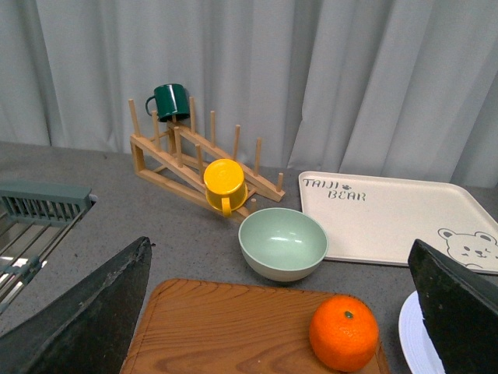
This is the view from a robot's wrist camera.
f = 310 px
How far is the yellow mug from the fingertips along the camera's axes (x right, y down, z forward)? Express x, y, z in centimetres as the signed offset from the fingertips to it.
[-5.1, -4.6, 41.3]
